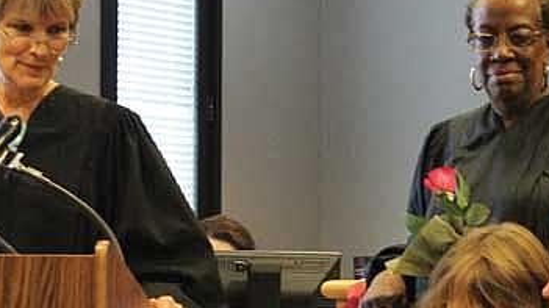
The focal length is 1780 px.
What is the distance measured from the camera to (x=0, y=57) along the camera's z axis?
2.73 m

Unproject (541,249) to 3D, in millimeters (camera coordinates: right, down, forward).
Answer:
(462, 165, 3061)

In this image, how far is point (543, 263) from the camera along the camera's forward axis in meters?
3.04

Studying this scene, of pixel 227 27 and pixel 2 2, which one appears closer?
pixel 2 2

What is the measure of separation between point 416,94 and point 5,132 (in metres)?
6.60

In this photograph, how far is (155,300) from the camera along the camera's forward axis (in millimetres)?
2531

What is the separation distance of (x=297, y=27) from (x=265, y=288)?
15.8ft

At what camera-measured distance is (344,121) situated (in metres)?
9.25

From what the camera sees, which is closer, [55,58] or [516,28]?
[55,58]

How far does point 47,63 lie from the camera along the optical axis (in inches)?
108

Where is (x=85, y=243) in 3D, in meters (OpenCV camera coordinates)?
(-0.29, 0.14, 2.72)

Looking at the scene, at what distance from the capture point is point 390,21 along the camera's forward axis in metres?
9.07

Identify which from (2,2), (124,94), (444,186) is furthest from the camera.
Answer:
(124,94)

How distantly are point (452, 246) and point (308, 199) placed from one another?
19.7ft

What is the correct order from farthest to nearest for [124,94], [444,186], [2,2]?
[124,94], [444,186], [2,2]

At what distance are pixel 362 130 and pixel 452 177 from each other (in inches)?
228

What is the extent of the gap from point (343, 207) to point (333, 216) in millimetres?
75

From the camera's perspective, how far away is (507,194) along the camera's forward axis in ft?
11.7

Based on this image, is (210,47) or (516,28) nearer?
(516,28)

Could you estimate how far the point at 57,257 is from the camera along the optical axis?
204 cm

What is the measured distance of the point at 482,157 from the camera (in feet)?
12.0

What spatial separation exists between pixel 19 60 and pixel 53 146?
15 cm

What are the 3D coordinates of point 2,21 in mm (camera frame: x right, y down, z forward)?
(-415, -202, 2720)
